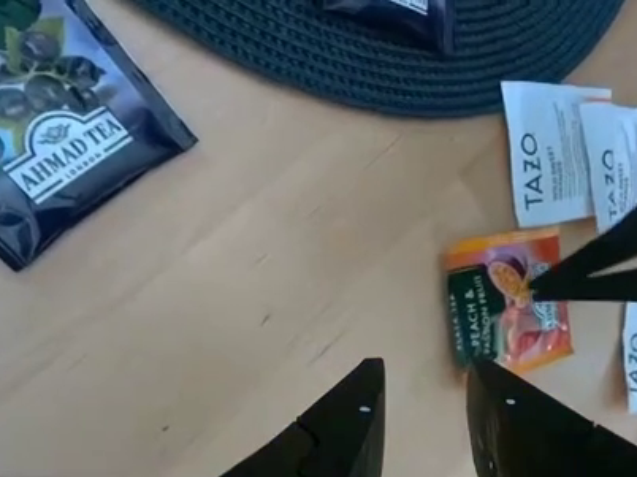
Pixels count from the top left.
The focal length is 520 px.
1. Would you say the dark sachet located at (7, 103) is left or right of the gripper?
Left
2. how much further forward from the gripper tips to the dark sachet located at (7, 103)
~1.8 in
